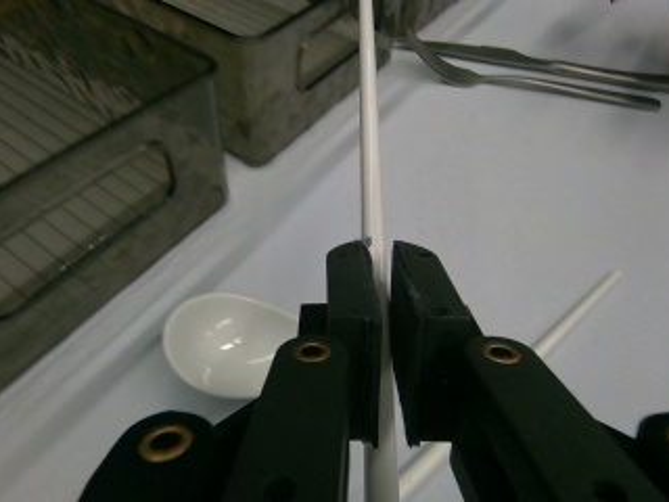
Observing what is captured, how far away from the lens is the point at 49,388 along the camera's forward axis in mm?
181

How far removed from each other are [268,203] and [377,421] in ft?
0.584

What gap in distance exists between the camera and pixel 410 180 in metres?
0.262

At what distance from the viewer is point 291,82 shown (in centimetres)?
23.6

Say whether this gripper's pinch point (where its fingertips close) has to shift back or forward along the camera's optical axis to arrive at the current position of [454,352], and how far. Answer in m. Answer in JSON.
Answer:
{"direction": "back", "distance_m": 0.037}

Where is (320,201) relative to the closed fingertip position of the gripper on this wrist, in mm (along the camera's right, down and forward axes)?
(-18, -34, 135)

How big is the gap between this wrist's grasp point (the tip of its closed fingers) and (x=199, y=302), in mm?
97

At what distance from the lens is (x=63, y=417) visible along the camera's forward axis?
0.175 meters

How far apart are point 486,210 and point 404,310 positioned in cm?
18.7

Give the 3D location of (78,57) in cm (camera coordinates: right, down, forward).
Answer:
(-14.0, -10.5, 24.7)

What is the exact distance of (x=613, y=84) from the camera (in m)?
0.336

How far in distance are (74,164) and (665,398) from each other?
255mm

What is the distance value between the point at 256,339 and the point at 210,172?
0.082 meters

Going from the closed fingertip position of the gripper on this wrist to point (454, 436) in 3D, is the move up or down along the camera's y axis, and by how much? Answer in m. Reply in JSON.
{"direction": "down", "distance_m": 0.024}

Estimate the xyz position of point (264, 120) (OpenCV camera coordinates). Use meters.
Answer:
(-0.036, -0.067, 0.234)

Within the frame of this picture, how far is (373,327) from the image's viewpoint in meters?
0.077

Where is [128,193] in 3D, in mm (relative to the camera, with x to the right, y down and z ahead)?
(-107, -30, 236)

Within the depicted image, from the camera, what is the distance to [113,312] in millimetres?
201

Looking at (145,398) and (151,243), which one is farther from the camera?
(151,243)

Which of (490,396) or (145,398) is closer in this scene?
(490,396)

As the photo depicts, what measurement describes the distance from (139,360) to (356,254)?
0.133 metres

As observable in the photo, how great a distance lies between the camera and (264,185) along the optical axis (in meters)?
0.252

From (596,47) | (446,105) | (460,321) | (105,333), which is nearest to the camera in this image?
(460,321)

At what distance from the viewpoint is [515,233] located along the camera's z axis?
0.806 feet

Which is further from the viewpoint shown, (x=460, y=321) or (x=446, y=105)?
(x=446, y=105)

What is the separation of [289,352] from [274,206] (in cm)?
17.9

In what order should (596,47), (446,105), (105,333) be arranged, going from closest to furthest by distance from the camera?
1. (105,333)
2. (446,105)
3. (596,47)
